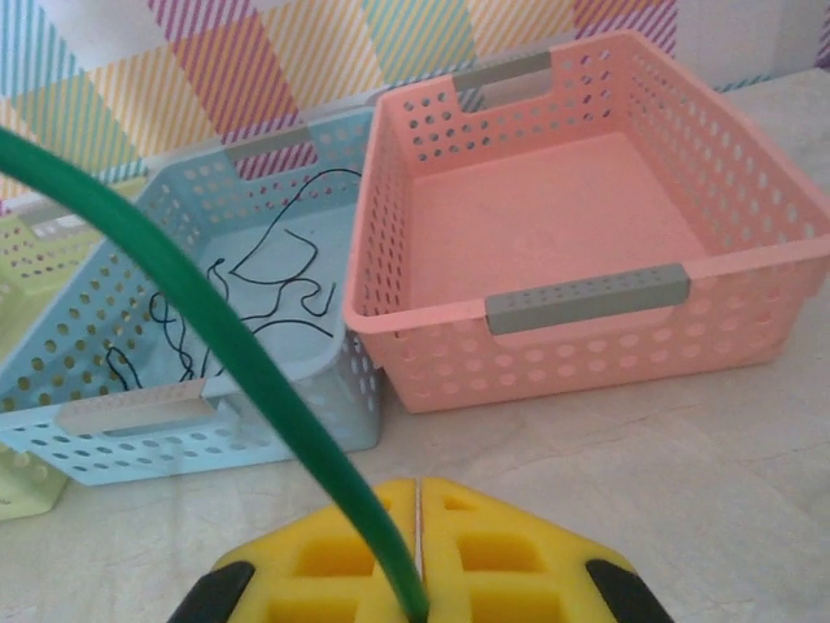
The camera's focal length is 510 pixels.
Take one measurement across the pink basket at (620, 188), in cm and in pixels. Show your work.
Physical size ≈ 21.0 cm
Opposite edges: (353, 247), (810, 180)
Size in pixels = √((810 - 353)² + (247 - 180)²) = 462 px
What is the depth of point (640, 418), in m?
0.25
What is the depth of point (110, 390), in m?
0.35
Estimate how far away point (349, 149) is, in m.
0.45
